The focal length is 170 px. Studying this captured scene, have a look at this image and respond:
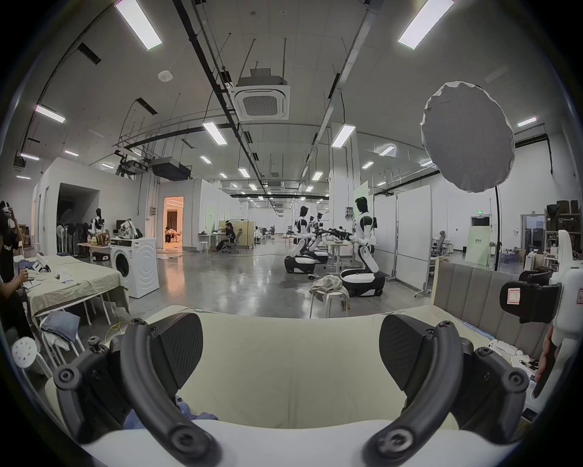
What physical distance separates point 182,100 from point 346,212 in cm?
694.5

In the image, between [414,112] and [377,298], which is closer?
[377,298]

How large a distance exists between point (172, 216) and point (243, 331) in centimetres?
780.3

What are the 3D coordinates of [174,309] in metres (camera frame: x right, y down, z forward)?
(-0.788, 0.505, 0.919)

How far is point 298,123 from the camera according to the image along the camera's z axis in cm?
597.8

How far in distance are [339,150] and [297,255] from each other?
4.512 metres

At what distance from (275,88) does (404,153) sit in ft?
24.450

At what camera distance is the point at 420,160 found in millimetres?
6620

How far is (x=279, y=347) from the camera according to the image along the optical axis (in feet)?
2.302

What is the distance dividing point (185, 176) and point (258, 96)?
551.1cm

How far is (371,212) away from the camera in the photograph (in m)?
4.294

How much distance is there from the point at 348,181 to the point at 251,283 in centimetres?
500.1

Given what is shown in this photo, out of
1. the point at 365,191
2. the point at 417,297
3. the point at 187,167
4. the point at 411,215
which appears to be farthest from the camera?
the point at 187,167

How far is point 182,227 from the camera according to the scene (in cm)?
642.8

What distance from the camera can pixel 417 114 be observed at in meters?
3.945

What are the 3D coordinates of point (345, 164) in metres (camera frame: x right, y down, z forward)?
(2.045, -2.658, 5.998)

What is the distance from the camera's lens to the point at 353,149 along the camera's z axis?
19.454ft

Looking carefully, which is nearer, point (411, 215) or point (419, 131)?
point (411, 215)

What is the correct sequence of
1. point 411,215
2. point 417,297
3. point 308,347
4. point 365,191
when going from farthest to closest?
1. point 365,191
2. point 411,215
3. point 417,297
4. point 308,347

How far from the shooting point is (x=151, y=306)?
5.299 feet

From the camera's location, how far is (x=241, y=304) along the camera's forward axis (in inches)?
86.24

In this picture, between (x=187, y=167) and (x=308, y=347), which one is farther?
(x=187, y=167)

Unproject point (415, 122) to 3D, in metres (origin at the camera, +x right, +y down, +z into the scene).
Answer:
(4.626, -4.188, 4.434)
